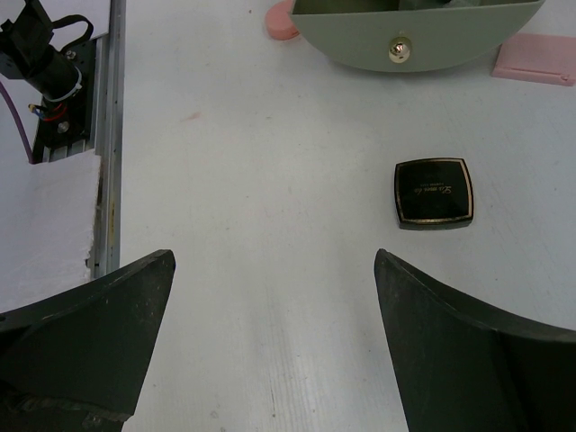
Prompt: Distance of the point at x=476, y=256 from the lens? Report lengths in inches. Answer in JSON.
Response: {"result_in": 12.1}

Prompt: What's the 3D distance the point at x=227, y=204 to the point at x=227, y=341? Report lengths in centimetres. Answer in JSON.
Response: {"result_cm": 14.5}

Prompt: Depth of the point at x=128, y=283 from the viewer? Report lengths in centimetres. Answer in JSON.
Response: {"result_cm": 10.9}

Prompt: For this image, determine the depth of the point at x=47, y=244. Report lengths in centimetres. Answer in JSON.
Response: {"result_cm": 43.6}

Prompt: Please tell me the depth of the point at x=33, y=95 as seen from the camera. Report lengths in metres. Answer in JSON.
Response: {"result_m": 0.569}

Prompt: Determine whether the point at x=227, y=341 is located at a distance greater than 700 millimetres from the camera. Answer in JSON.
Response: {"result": false}

